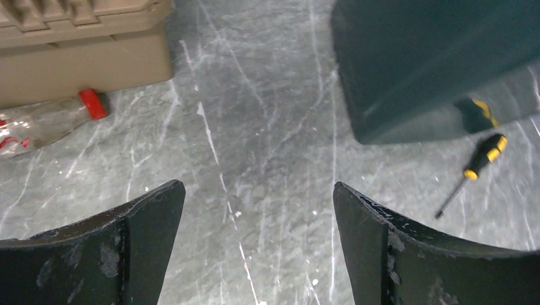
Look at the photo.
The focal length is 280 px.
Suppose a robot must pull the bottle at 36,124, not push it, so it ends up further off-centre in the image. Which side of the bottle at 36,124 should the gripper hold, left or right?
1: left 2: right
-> 1
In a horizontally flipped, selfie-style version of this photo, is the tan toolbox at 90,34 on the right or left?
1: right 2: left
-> 1
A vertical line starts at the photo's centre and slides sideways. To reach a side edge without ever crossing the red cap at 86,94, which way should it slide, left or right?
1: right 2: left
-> 1
